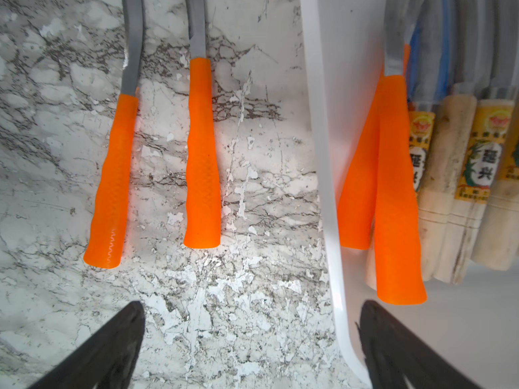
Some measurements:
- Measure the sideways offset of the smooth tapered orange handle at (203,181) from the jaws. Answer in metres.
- Left by 0.036 metres
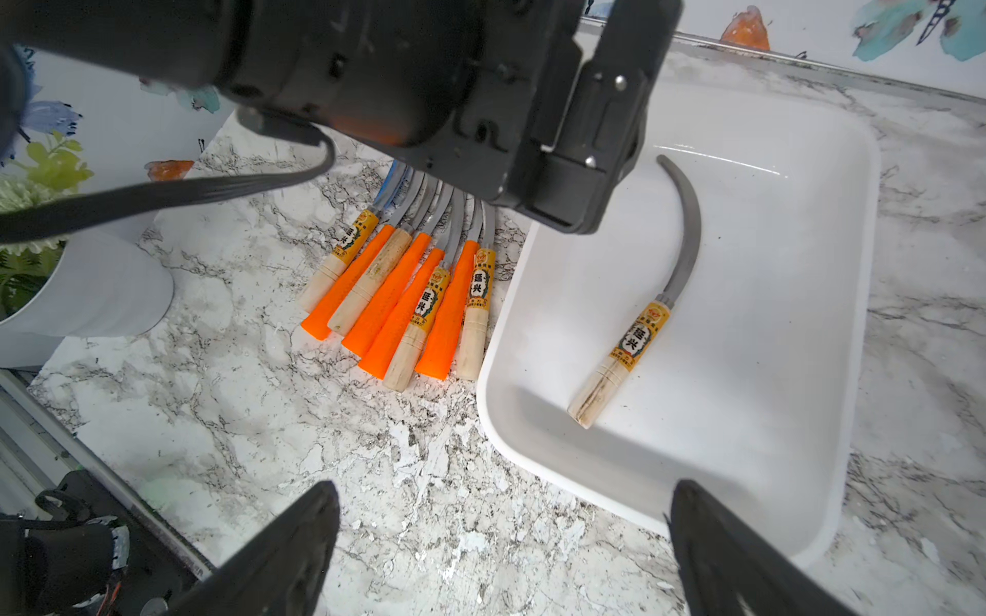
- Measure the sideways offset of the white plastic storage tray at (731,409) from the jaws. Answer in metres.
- Right by 0.204 metres
